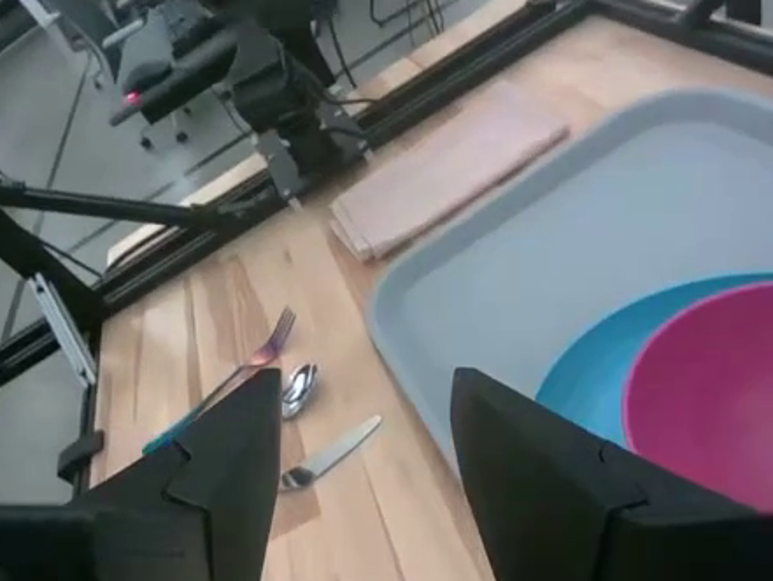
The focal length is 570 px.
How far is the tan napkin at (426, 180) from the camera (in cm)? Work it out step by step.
Real size ≈ 26.5 cm
Edges: (341, 239), (542, 101)
Size in pixels = √((542 - 341)² + (239 - 101)²) = 244 px
Depth = focal length × real size / size in pixels = 570 × 26.5 / 244 = 61.9 cm
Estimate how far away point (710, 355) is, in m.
0.302
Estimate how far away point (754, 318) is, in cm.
29.3
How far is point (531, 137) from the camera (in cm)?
58.7
